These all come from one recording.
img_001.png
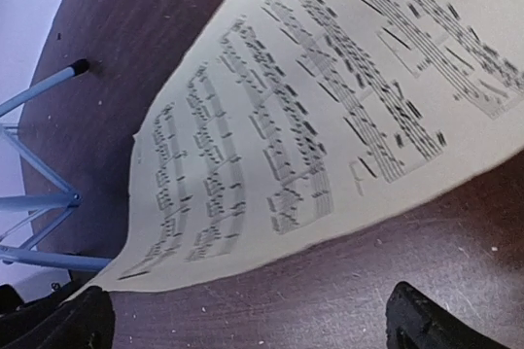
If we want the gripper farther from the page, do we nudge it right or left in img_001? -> Left.
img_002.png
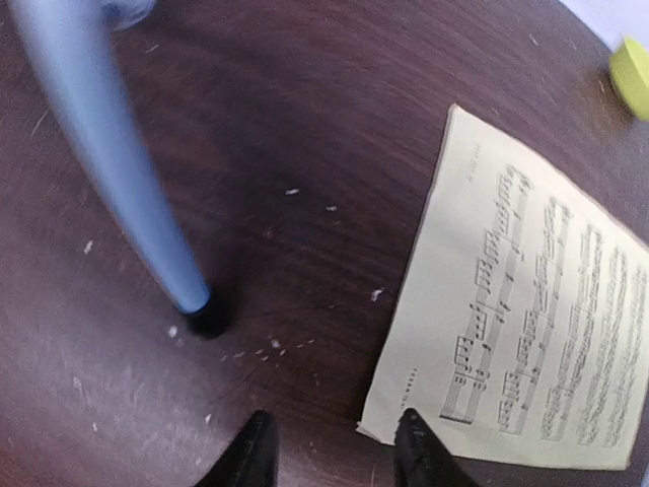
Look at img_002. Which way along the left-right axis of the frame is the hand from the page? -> Left.
